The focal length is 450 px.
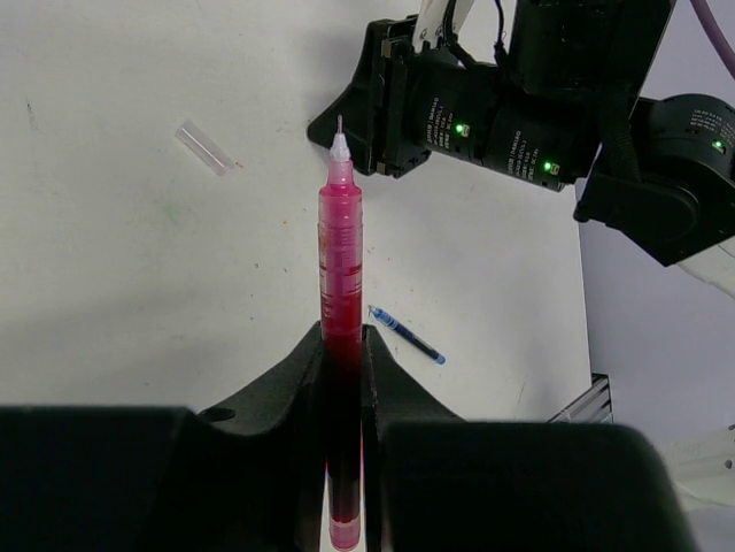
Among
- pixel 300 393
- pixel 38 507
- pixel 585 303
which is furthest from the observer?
pixel 585 303

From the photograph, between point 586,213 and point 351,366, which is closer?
point 351,366

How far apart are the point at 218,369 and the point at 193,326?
1.44 inches

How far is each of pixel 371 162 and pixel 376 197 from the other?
4.08 inches

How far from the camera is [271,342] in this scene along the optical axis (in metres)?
0.35

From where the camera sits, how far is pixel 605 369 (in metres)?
0.81

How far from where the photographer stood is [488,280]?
557mm

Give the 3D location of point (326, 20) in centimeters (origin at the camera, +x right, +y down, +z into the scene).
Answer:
(-3.4, -22.7, 39.2)

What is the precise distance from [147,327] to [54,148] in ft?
0.38

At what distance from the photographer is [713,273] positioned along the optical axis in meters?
0.25

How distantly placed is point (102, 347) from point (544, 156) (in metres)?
0.28

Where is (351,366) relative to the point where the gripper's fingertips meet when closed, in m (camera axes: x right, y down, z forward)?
(0.002, 0.004, -0.038)

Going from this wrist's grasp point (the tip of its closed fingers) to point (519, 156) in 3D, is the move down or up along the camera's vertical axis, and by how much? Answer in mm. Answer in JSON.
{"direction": "up", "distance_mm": 90}

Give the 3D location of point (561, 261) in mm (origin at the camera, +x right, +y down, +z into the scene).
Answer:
(305, -27, 700)

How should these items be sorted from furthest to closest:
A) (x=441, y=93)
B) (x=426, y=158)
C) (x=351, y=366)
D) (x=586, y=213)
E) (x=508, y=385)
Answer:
(x=508, y=385), (x=426, y=158), (x=441, y=93), (x=586, y=213), (x=351, y=366)

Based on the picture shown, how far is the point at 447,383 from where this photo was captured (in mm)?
496

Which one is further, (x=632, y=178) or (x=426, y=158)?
(x=426, y=158)

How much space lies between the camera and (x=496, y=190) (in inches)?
22.63

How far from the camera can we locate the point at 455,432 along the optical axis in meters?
0.03

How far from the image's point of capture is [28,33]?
24.8 cm

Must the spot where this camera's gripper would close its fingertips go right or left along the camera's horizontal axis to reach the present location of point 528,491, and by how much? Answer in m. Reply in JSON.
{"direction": "right", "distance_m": 0.017}

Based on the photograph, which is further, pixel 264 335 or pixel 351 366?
pixel 264 335

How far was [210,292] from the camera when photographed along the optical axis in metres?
0.32

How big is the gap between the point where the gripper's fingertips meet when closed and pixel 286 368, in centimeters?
5.0

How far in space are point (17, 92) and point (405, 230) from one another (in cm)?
31.8

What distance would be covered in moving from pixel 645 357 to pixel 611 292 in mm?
121

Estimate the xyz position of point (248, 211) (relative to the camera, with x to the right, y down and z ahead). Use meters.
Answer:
(-0.088, -0.051, 0.337)
